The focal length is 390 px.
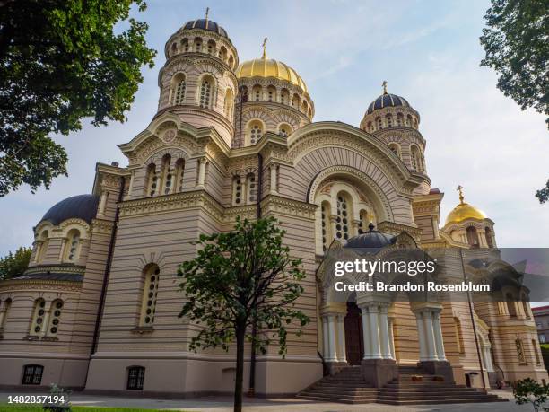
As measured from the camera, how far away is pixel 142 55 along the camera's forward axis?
12.9 metres

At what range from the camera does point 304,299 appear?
1708cm

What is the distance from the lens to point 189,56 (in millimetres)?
23328

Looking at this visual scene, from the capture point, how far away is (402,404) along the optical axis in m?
12.8

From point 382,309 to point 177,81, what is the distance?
683 inches

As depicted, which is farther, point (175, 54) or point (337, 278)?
point (175, 54)

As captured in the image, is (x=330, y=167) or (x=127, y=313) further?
(x=330, y=167)

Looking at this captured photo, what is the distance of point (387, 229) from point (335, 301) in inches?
239

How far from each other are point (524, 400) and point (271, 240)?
21.2 feet

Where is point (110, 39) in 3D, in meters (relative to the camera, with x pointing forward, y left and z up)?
(12.25, 5.13, 5.20)

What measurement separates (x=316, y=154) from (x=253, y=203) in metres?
4.43

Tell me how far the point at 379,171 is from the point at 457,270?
820 centimetres

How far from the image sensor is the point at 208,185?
1853cm

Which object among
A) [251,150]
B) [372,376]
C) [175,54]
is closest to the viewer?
[372,376]

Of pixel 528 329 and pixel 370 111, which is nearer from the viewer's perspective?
pixel 528 329

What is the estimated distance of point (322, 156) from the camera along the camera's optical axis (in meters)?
20.8

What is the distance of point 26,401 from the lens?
1199 cm

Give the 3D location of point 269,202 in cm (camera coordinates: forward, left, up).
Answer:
(1788, 23, 16)

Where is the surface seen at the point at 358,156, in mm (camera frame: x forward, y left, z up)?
(21875, -4690, 2759)

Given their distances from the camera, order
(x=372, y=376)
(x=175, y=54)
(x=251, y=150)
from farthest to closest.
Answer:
(x=175, y=54) > (x=251, y=150) > (x=372, y=376)

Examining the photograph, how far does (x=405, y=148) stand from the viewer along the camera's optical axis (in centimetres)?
3231

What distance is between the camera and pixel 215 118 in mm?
22406

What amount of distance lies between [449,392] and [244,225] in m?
9.98
